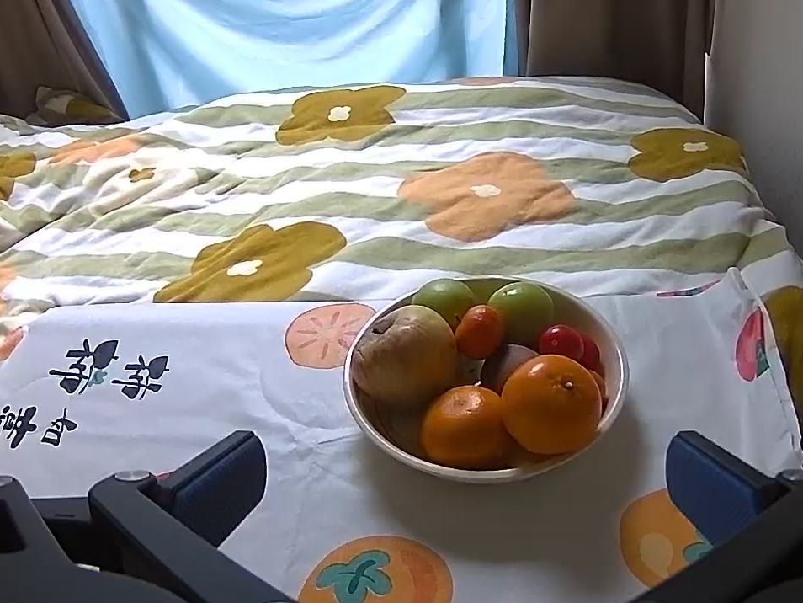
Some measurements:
required jaw opening for the smaller orange at [465, 426] - 53 mm
depth at the flowered quilt at [369, 193] - 1063 mm
shallower of the brownish apple at [406, 354] and the white cloth at [251, 378] - The brownish apple
the smaller orange at [465, 426] camera depth - 376 mm
